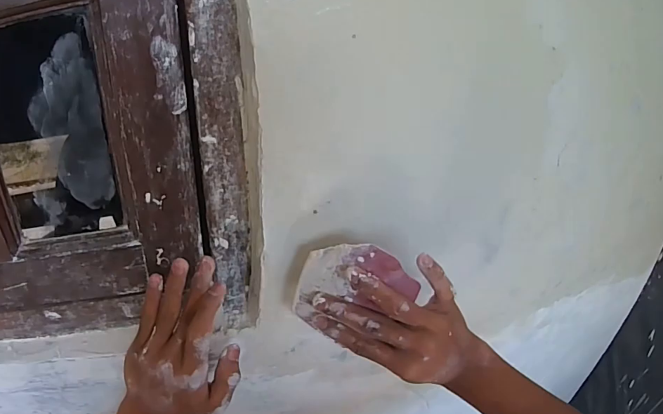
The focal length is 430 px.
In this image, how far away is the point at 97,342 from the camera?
355mm

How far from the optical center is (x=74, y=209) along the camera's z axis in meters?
0.317

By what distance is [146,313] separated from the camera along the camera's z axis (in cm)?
33.5

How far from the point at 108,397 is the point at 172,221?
21.1cm

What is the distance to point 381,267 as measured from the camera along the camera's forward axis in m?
0.340

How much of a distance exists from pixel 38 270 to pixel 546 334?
0.735 m

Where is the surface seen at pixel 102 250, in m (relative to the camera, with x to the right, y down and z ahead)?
(-0.195, 0.037, 0.333)

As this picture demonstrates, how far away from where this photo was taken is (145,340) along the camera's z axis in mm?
333

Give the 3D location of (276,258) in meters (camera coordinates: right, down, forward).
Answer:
(-0.046, 0.044, 0.363)

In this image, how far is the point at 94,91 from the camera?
28.0 centimetres

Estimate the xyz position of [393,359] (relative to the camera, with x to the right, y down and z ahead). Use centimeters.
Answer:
(5.7, 12.5, 34.5)

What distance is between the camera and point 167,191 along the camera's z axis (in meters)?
0.330

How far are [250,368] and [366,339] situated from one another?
0.490 feet

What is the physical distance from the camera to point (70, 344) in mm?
344

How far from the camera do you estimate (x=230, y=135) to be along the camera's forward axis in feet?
1.072

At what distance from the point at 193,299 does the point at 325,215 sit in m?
0.128
